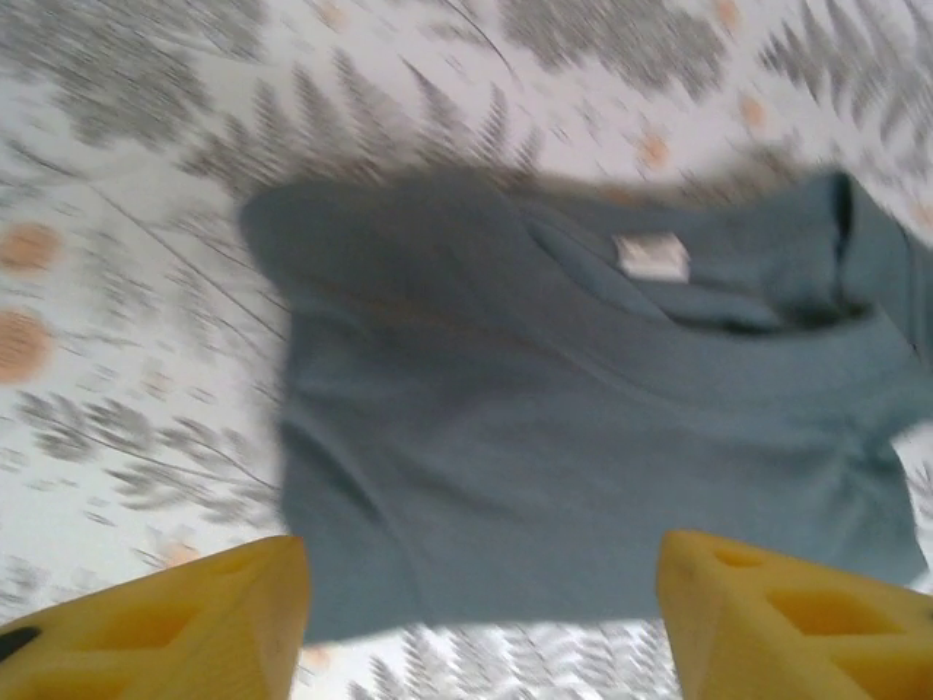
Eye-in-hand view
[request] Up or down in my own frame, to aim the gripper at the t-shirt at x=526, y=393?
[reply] down
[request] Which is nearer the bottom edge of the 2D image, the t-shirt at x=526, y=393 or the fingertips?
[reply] the fingertips
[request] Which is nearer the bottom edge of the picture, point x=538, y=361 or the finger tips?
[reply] the finger tips
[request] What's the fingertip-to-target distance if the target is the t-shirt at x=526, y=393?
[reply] approx. 10.0 centimeters
